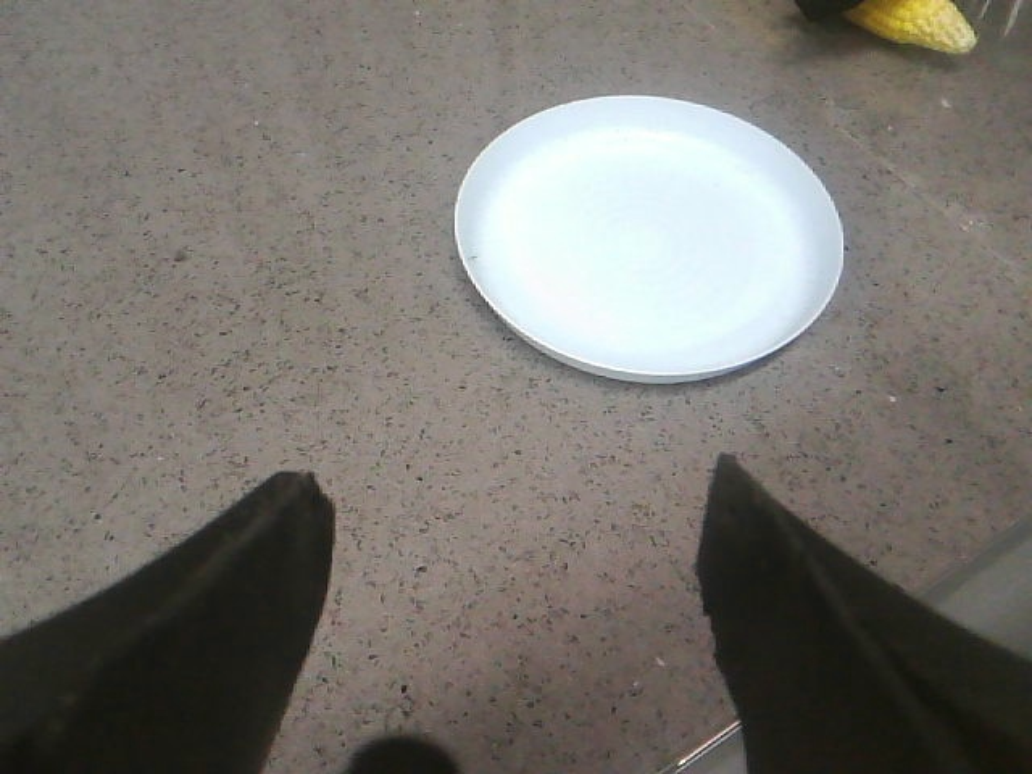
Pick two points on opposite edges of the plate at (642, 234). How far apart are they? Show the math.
Physical size ≈ 18.1 cm
Opposite edges: (457, 238), (842, 238)
Apparent size = 842 - 457 = 385 px
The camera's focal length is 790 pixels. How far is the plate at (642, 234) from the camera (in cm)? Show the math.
Distance = focal length · physical size / apparent size = 790 · 18.1 / 385 = 37.1 cm
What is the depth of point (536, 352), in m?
0.354
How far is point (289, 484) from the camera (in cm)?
10.6
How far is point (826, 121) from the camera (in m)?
0.453
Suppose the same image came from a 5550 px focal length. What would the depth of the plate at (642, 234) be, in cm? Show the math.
Distance = focal length · physical size / apparent size = 5550 · 18.1 / 385 = 260.9 cm
